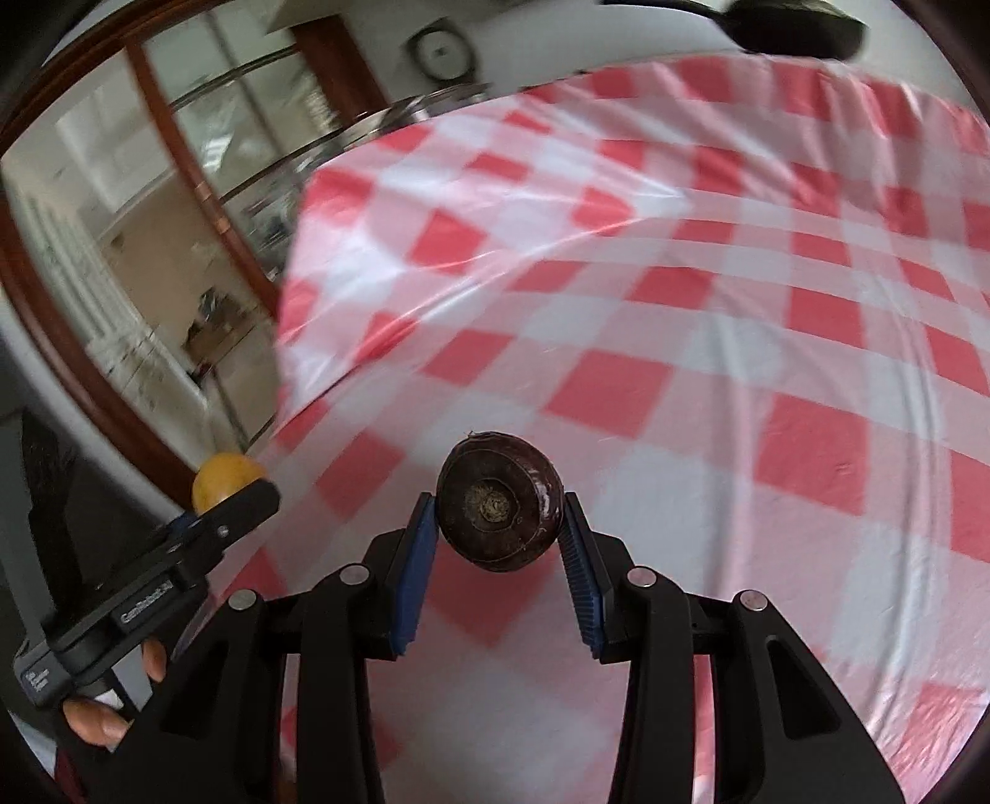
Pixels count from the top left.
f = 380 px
The dark purple fruit seen at 500,492 measures 4.1 centimeters across.
Going straight from the yellow fruit seen at 224,473 to the red-and-white checked cloth seen at 713,280 covers 32.6 centimeters.
Looking through the camera, the red-and-white checked cloth seen at 713,280 is about 23.2 centimeters away.
The z-distance from the camera to the dark purple fruit seen at 500,492 is 11.1 centimeters.
